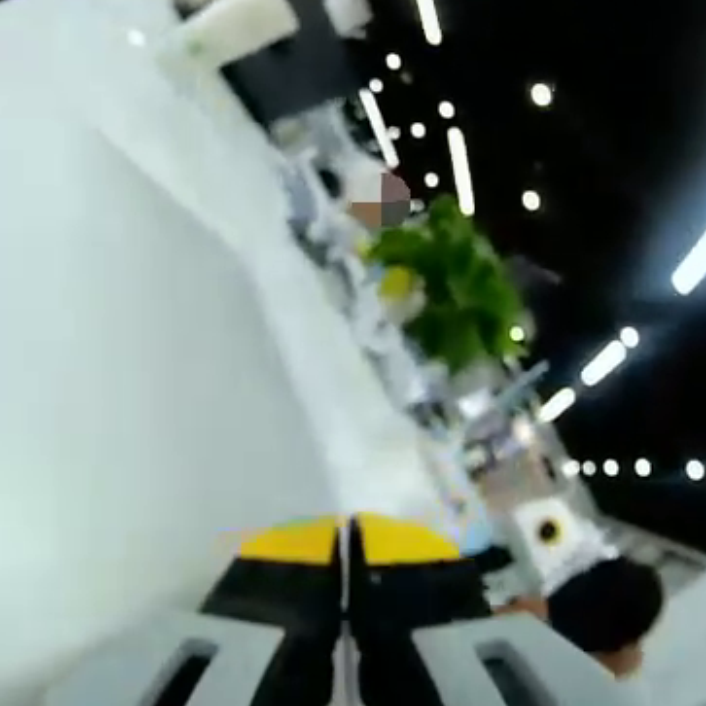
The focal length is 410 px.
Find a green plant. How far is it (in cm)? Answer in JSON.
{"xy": [463, 327], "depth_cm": 60.9}
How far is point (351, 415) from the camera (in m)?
0.342
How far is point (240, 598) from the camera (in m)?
0.065
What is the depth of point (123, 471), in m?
0.092
